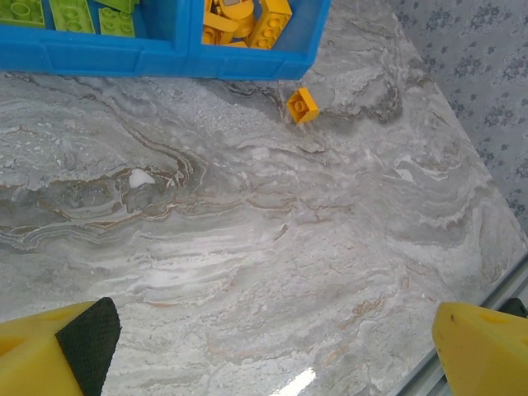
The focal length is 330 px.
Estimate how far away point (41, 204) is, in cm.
25.0
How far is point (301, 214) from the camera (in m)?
0.360
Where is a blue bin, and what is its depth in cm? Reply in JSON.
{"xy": [167, 49], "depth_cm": 28.9}
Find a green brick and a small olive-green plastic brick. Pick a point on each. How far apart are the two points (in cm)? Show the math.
Green brick: pixel (72, 16), depth ≈ 30.2 cm
Small olive-green plastic brick: pixel (114, 22), depth ≈ 32.2 cm
Offset in the image plane ≈ 3.0 cm
Depth offset = 32.2 − 30.2 = 2.0 cm
Total distance = √(offset in the image plane² + depth offset²) = √(3.0² + 2.0²) = 3.6 cm
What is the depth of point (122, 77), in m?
0.320
